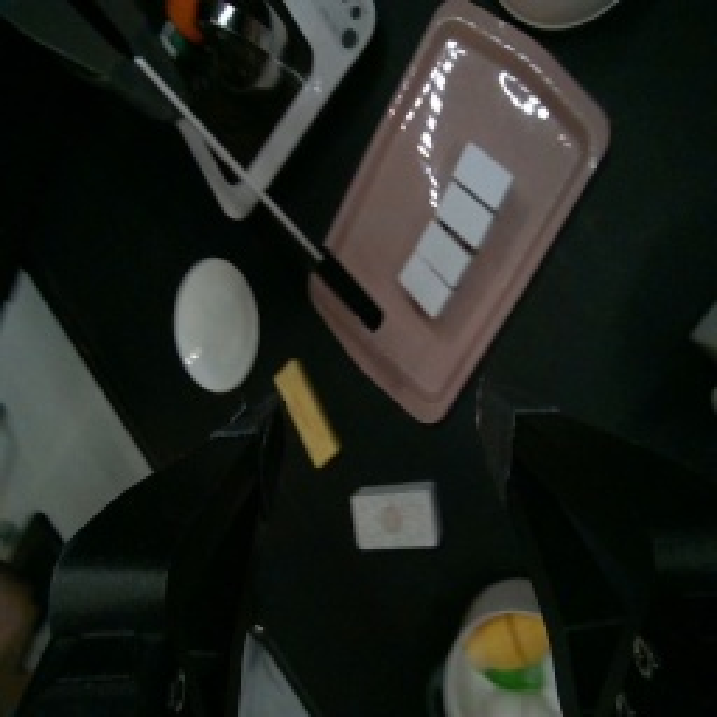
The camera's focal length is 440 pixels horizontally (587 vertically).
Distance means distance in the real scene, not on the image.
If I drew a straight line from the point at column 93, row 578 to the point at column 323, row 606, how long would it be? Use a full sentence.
The point at column 93, row 578 and the point at column 323, row 606 are 450 millimetres apart.
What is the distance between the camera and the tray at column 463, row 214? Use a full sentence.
The tray at column 463, row 214 has a depth from the camera of 362 millimetres.
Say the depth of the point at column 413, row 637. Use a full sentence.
The z-distance from the camera to the point at column 413, row 637 is 448 millimetres.
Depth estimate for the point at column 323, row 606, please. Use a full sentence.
The point at column 323, row 606 appears at a camera distance of 486 millimetres.
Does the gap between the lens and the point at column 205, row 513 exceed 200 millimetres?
no
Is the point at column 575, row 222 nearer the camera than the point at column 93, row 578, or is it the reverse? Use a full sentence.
Depth-wise, of the point at column 575, row 222 and the point at column 93, row 578, the nearer is the point at column 93, row 578.
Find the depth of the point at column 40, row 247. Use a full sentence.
From the viewpoint of this photo, the point at column 40, row 247 is 593 millimetres away.
